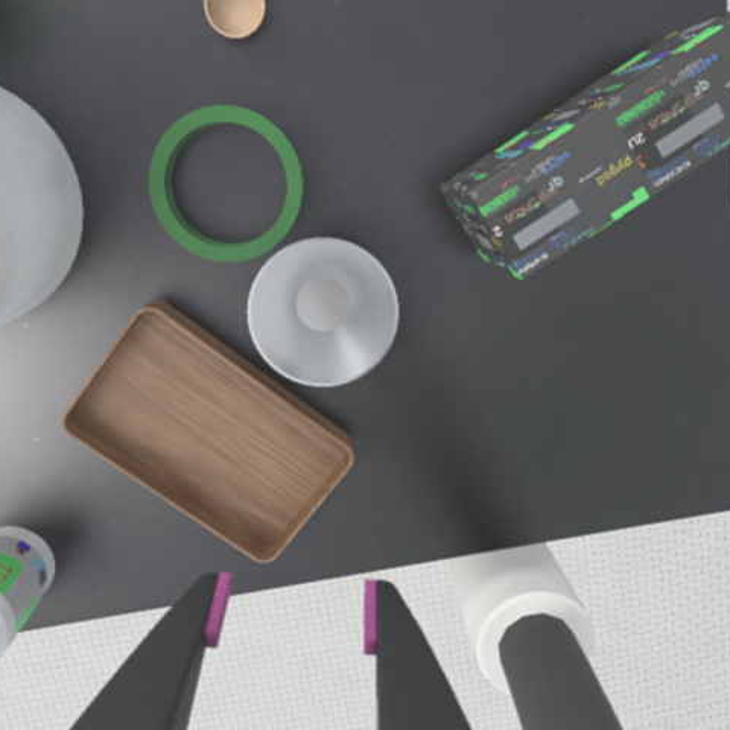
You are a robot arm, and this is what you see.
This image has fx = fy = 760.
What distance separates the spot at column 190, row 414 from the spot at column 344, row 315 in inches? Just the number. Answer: 5.0
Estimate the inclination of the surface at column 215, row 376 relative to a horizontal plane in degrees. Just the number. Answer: 0
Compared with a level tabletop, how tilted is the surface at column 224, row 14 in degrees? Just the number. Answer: 0
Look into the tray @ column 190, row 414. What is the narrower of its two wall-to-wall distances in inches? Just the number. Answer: 4.0
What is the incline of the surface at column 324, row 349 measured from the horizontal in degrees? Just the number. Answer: 49
